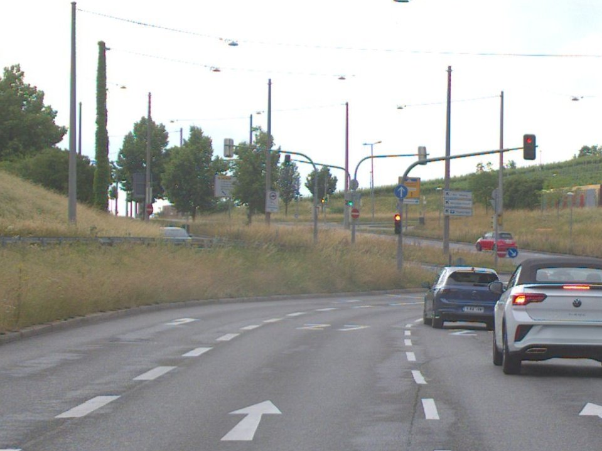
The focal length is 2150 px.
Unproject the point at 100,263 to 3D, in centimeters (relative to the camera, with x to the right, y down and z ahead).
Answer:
(-477, 91, 5140)

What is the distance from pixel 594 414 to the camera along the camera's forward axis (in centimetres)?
1924

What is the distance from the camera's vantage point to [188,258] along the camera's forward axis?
63.7 m

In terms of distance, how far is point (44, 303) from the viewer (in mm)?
38216

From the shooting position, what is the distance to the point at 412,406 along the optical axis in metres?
20.3

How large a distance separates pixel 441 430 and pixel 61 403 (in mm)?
4377

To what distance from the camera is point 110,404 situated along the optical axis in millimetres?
20264

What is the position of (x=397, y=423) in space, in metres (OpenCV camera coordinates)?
(0.82, 1.66, 18.12)

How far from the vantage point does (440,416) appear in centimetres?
1891

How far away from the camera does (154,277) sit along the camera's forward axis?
173ft

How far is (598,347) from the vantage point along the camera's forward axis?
2675 cm

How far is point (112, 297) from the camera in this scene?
47.3 meters

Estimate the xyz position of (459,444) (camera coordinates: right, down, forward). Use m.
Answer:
(1.19, 1.63, 16.10)

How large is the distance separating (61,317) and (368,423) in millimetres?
21643
